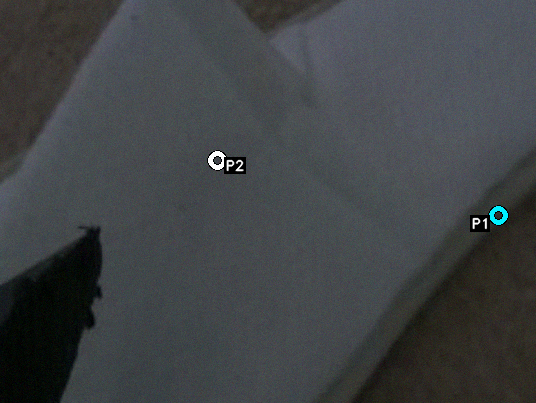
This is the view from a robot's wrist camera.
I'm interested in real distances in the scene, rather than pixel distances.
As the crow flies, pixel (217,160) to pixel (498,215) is 3.7 inches.
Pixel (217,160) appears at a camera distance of 6.1 inches.
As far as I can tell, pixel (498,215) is 7.2 inches from the camera.
